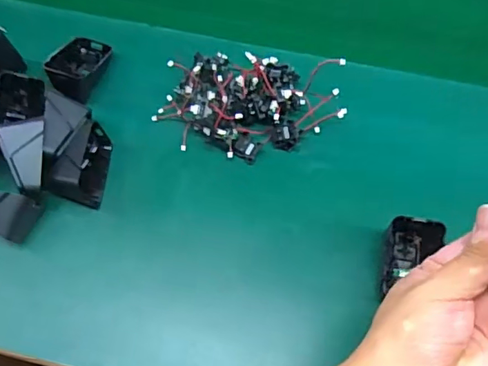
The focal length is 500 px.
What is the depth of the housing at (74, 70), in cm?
48.0
